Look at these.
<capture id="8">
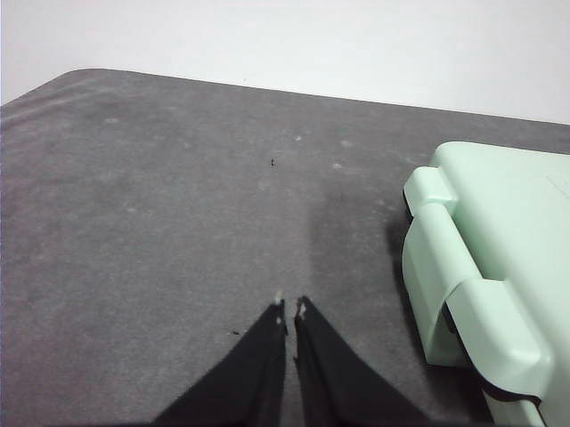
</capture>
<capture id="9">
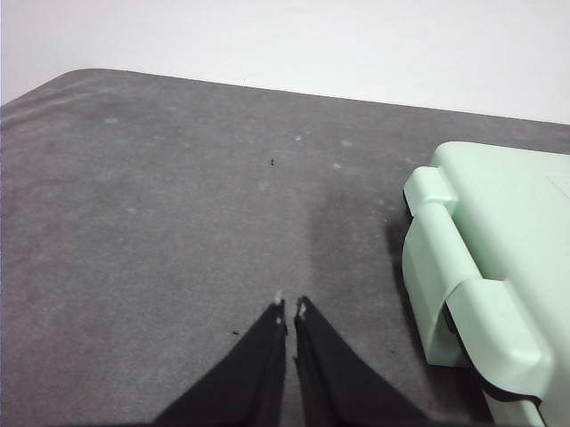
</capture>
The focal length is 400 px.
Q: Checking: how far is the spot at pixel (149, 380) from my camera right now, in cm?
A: 22.2
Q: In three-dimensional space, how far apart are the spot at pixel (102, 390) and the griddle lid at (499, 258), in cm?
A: 22.1
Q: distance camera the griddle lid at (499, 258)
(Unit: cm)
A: 21.5
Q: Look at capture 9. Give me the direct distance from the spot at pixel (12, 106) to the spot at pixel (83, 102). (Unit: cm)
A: 8.1
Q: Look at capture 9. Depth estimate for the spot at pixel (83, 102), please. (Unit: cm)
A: 54.6
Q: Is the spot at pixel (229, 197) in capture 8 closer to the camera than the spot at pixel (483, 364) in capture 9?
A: No.
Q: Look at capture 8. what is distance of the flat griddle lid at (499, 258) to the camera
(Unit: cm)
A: 21.5
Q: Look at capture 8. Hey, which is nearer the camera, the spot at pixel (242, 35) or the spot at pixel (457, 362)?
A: spot at pixel (457, 362)
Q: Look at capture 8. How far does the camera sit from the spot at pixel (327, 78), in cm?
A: 68.6
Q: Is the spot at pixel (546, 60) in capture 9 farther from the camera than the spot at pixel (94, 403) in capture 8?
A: Yes.
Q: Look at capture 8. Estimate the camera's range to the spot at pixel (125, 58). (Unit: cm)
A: 67.3
